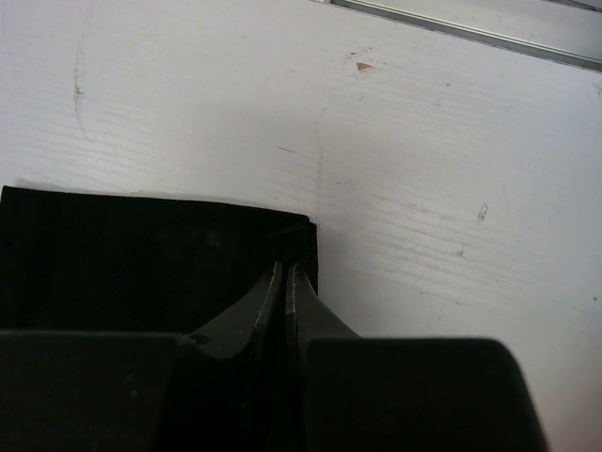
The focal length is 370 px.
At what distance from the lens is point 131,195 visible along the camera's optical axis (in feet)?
0.57

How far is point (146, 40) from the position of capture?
170 millimetres

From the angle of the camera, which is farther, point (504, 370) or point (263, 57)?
point (263, 57)

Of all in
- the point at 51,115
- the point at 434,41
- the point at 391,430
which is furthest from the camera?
the point at 51,115

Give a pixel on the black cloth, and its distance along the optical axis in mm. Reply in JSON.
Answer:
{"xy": [141, 264], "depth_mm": 170}

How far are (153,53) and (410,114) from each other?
0.12m

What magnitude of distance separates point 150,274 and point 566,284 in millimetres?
182

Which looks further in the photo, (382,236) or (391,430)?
(382,236)

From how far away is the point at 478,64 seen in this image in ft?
0.50

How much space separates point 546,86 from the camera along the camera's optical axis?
5.95 inches

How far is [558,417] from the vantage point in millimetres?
156

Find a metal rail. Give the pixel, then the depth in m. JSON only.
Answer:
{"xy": [451, 30], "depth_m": 0.165}

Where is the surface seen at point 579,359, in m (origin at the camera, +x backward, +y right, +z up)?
(-0.154, 0.117, -0.054)

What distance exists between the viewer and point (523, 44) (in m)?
0.16

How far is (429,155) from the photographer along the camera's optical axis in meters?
0.16

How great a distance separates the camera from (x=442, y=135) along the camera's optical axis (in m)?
0.16

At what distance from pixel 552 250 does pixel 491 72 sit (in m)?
0.08

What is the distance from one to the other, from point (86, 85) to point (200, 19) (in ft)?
0.21

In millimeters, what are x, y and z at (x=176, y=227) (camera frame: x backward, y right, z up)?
(-170, -58, 2)
